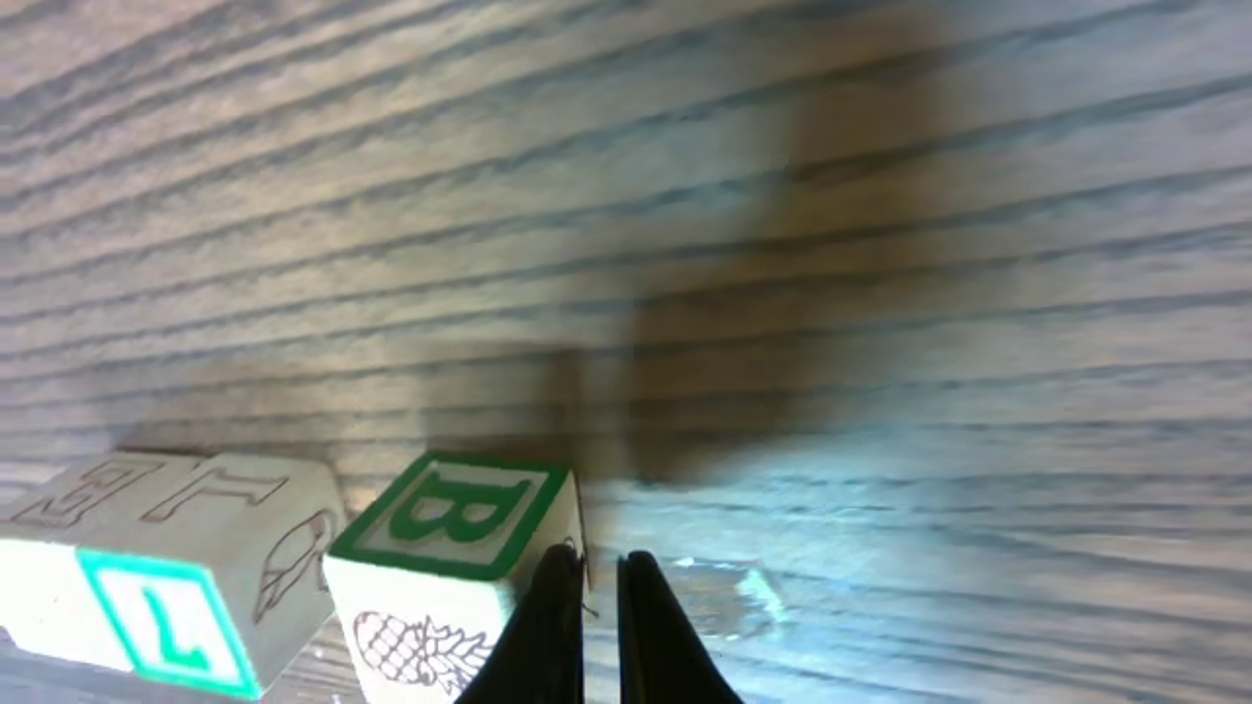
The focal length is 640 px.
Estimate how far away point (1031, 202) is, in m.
0.077
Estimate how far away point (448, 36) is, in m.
0.087
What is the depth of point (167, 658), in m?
0.113
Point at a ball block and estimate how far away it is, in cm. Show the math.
Pixel: (433, 560)
Opposite edges: (356, 665), (530, 464)
Size in the image = sqrt((530 - 356)**2 + (665 - 464)**2) = 266 px
Real size ~ 4.1 cm
Depth = focal length * real size / size in the image = 640 * 4.1 / 266 = 9.9 cm
